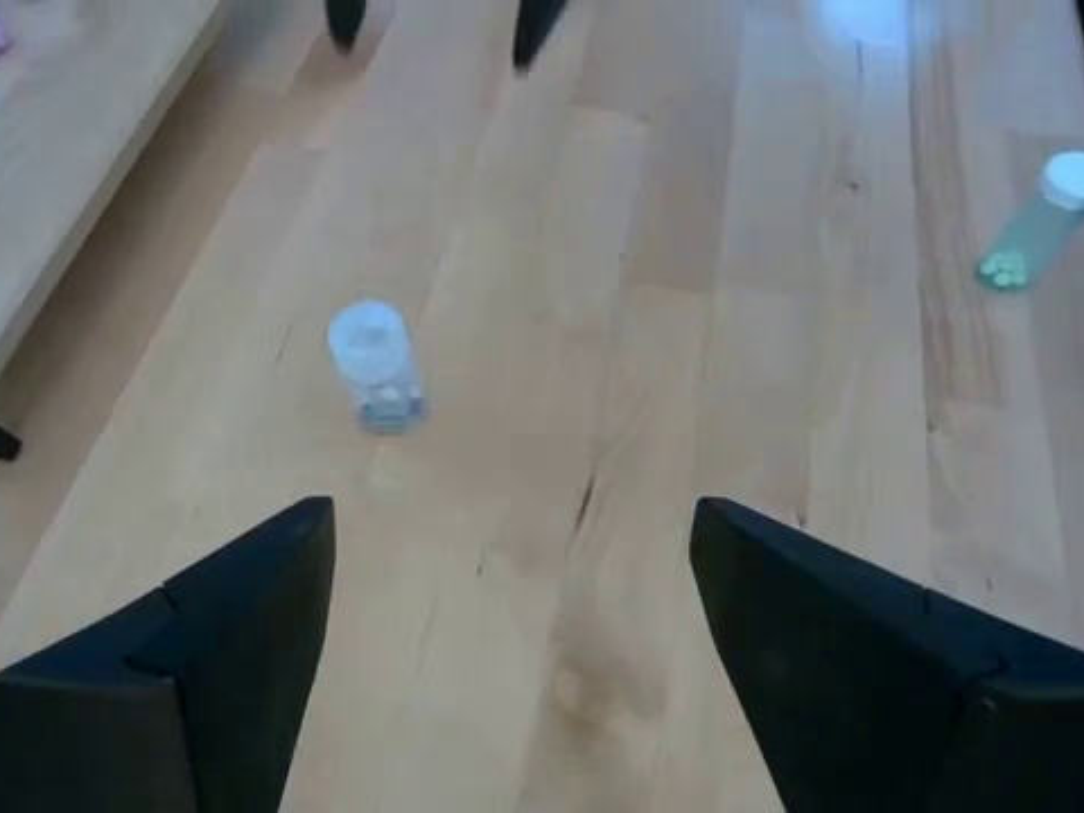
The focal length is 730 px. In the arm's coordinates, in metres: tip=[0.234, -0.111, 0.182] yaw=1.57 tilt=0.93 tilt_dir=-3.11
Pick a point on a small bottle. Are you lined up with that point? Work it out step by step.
Small bottle: at (1078, 190)
Going straight down, the gripper lands at: (502, 747)
Offset right in the picture ~ 0.242 m
Offset up in the picture ~ 0.192 m
Picture right, in the arm's axes = (cos(yaw), sin(yaw)) = (cos(1.57), sin(1.57)) = (0.001, 1.000)
Picture up, in the arm's axes = (-sin(yaw), cos(yaw)) = (-1.000, 0.001)
Move = offset right * picture right + offset up * picture up = 0.242 * (0.001, 1.000) + 0.192 * (-1.000, 0.001) = (-0.192, 0.242) m
New position = tip + move = (0.234, -0.111) + (-0.192, 0.242) = (0.042, 0.131) m
Length of the move = sqrt((-0.192)**2 + 0.242**2) = 0.309 m
Lined up (within 0.02 m)? 0.309 >= 0.02, so no
